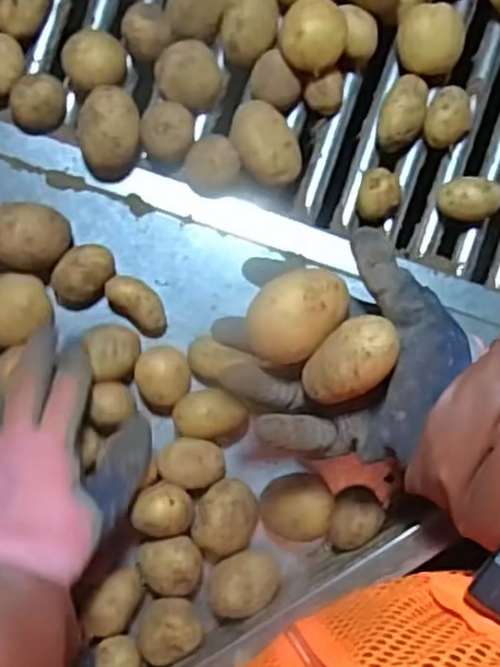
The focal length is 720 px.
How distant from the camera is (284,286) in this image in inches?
15.60

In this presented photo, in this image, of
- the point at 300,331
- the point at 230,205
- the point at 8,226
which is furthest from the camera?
the point at 230,205

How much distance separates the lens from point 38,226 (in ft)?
1.619

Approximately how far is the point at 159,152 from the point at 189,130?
0.084 feet

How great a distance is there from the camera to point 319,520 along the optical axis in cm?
47.7

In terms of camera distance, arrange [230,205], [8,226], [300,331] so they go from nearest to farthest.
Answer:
[300,331] → [8,226] → [230,205]

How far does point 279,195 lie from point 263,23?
4.54 inches

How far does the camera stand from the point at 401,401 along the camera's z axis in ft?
1.282

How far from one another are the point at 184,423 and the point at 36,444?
99 millimetres

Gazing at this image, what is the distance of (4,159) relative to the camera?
21.06 inches

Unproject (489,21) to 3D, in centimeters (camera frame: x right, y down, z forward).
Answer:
(18.2, -23.6, 55.0)

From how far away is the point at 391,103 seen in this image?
507 mm

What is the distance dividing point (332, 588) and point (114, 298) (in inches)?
9.80

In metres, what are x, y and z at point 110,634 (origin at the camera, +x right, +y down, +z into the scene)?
(-0.097, 0.208, 0.491)

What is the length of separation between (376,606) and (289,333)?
0.155 metres

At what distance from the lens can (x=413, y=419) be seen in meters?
0.390

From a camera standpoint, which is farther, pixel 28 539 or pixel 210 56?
pixel 210 56

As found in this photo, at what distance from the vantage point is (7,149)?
536mm

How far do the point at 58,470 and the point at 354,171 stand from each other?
29.9 cm

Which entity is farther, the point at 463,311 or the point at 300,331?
the point at 463,311

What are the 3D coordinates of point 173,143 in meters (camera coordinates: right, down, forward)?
(-0.052, -0.131, 0.511)

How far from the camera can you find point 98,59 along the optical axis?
0.514 meters

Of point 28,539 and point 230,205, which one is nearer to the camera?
point 28,539
